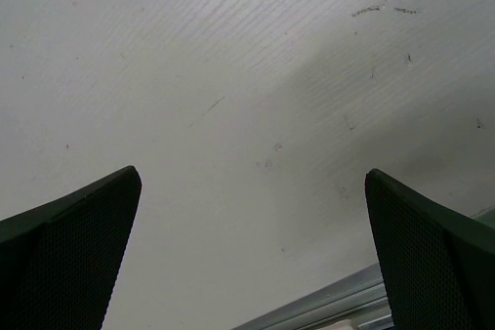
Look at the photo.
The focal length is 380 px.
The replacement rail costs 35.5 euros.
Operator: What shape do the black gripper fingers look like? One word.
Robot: Triangular
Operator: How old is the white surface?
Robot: I can't tell its age from the photo.
Operator: How far apart are the jaw tips and the aluminium rail located at 345,304?
Robot: 18.5 cm.
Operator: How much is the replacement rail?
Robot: 35.5 euros
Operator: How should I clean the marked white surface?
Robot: Wipe gently with a damp cloth.
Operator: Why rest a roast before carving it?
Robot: Resting helps the meat keep its juices when it is cut.
